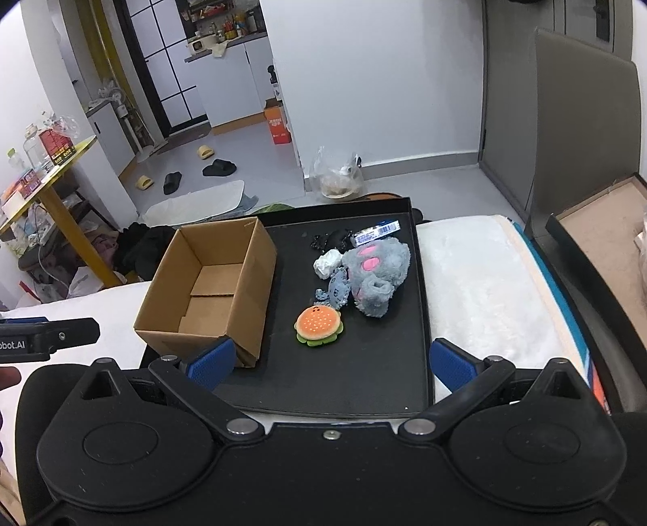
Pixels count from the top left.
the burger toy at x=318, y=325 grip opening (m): 0.058
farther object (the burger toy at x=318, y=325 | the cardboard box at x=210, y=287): cardboard box
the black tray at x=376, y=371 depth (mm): 345
